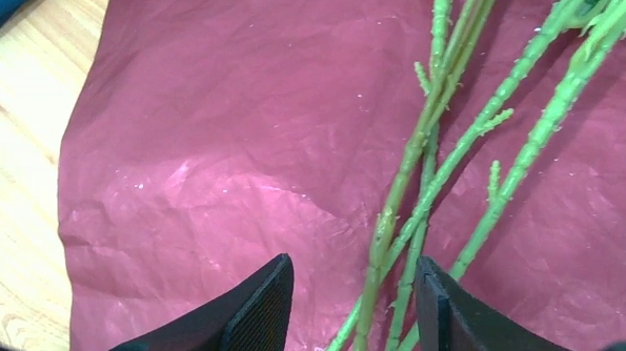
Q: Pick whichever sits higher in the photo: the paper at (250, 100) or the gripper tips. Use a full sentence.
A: In the photo, the paper at (250, 100) appears higher than the gripper tips.
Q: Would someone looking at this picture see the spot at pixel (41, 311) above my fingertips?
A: No.
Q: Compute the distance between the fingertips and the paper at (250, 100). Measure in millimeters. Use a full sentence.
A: Measured from the fingertips, the paper at (250, 100) is 106 millimetres away.
